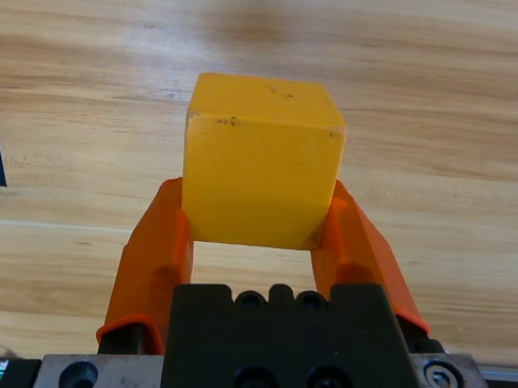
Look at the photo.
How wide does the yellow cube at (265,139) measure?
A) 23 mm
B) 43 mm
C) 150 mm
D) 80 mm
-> B) 43 mm
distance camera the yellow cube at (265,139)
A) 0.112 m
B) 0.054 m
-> A) 0.112 m
